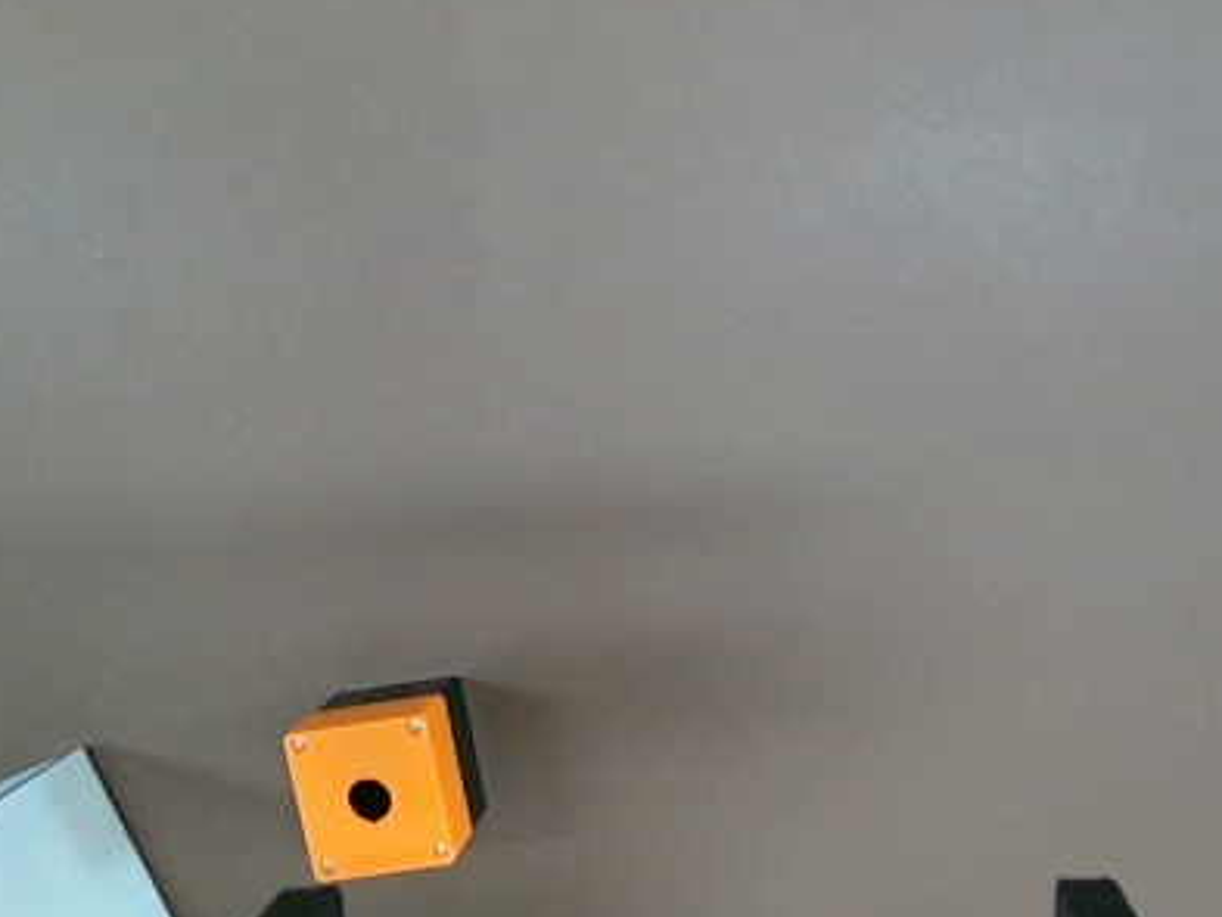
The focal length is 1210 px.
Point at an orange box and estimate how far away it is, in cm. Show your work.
Position in the image: (384, 760)
Edge pixels: (369, 691), (403, 868)
Span in pixels = √((403 − 369)² + (868 − 691)²) = 180 px
Physical span ≈ 8.9 cm
Distance = focal length × physical span / span in pixels = 1210 × 8.9 / 180 = 59.8 cm
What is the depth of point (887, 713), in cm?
63.5
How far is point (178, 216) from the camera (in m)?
0.608
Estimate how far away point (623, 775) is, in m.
0.643
